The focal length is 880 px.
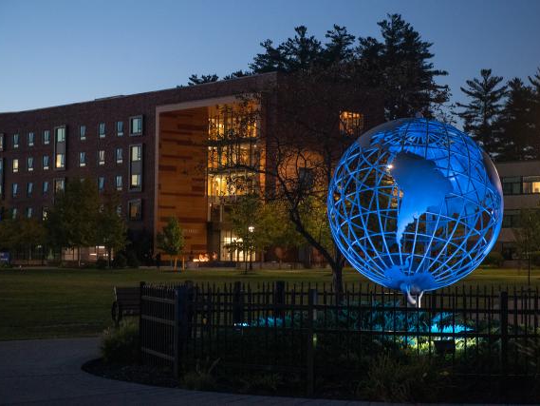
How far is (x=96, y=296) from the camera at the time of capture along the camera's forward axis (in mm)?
34439

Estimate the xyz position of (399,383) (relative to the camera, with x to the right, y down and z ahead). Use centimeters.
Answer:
(160, 223, 1088)

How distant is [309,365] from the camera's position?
11340mm

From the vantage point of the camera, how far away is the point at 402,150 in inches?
563

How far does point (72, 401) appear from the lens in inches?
422

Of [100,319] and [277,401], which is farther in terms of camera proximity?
[100,319]

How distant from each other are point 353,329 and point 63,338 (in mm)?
8649

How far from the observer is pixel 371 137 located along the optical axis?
14501 mm

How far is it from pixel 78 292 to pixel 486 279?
82.9 feet

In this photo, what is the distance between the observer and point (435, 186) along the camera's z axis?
44.9 feet

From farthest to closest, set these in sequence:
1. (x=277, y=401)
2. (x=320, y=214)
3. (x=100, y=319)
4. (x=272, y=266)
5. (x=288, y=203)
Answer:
(x=272, y=266)
(x=320, y=214)
(x=288, y=203)
(x=100, y=319)
(x=277, y=401)

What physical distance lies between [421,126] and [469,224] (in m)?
1.76

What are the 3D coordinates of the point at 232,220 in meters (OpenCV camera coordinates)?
(-3.13, 1.44, 74.41)

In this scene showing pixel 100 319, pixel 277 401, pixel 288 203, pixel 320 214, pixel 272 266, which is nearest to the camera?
pixel 277 401

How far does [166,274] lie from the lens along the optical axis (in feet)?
199

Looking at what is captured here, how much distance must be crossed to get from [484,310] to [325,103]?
1536 cm

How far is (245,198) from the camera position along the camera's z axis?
87.6ft

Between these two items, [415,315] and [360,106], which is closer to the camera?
[415,315]

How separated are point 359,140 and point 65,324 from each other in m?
10.9

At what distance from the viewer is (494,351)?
12.1m

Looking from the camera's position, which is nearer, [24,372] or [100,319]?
[24,372]

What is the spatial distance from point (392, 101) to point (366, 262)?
1725 cm

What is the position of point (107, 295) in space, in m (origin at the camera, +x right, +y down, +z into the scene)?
(-6.45, 3.66, 35.06)
